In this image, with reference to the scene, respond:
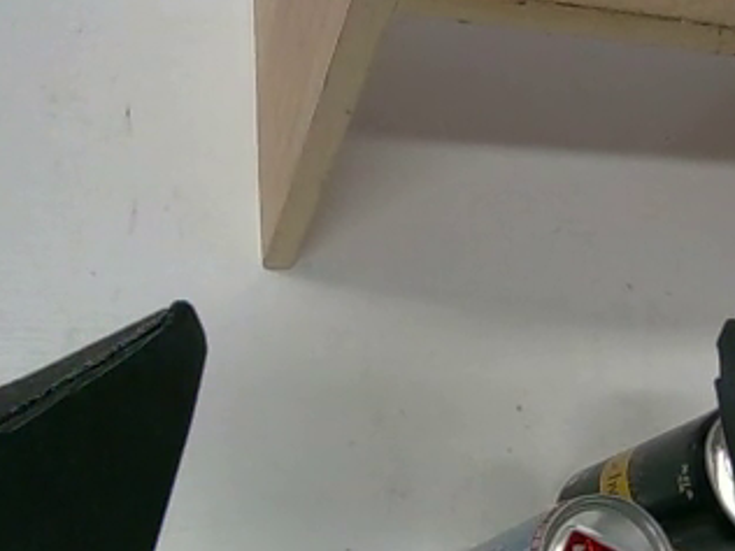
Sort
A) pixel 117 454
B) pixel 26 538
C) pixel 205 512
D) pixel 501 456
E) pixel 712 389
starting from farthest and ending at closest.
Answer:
pixel 712 389 → pixel 501 456 → pixel 205 512 → pixel 117 454 → pixel 26 538

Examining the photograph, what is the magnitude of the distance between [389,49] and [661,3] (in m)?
0.254

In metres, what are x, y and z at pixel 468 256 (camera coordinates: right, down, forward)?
(0.056, -0.010, 0.495)

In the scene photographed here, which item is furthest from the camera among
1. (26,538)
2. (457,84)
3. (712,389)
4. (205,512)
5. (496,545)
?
(457,84)

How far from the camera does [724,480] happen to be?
316 millimetres

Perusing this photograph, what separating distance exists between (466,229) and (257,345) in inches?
5.23

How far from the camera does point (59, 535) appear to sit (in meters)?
0.110

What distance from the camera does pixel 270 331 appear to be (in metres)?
0.454

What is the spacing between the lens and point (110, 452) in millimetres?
123

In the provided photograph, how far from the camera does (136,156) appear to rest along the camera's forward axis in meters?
0.475

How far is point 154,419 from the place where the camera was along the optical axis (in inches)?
5.42

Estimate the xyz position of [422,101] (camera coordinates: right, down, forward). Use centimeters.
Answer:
(3.3, -10.2, 53.0)

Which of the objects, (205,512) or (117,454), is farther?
(205,512)

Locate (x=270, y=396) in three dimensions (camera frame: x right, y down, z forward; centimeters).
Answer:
(-4.4, 5.6, 44.1)

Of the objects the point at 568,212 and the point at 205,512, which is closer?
the point at 205,512

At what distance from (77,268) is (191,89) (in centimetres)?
11.7

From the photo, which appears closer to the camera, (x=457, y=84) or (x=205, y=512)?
(x=205, y=512)

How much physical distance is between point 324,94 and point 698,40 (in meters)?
0.138

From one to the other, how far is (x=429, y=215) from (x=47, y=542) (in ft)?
1.323

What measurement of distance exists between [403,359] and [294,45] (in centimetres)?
16.5

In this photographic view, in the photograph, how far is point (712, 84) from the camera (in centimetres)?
59.3

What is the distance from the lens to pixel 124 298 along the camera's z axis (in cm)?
44.4

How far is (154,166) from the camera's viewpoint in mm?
475
